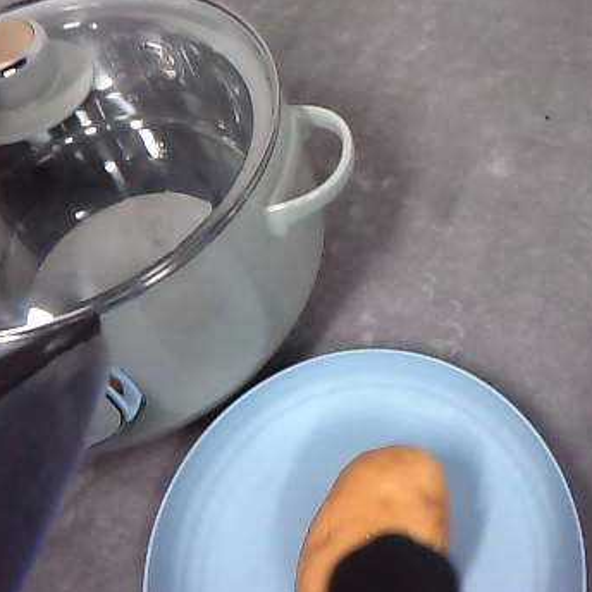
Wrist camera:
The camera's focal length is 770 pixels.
Query: how far ahead of the gripper tips is the lid at pixel x=0, y=221 along its axis
Roughly is fine.
Result: 319 millimeters
Query: how much sideways and how much vertical for the gripper to target the potato at pixel x=391, y=489
Roughly is fine.
Result: right: 5 millimeters, then down: 173 millimeters
Query: Can you tell me the distance from the gripper's fingers to the plate at pixel x=246, y=493? Roughly is fine.
Result: 302 millimeters
Query: remaining fingertip advance to the potato at pixel x=391, y=489? Roughly is fine.
Result: 151 millimeters
Query: teleop check: sideways distance from claw to the lid at pixel x=0, y=221? Roughly is fine.
Result: left: 230 millimeters
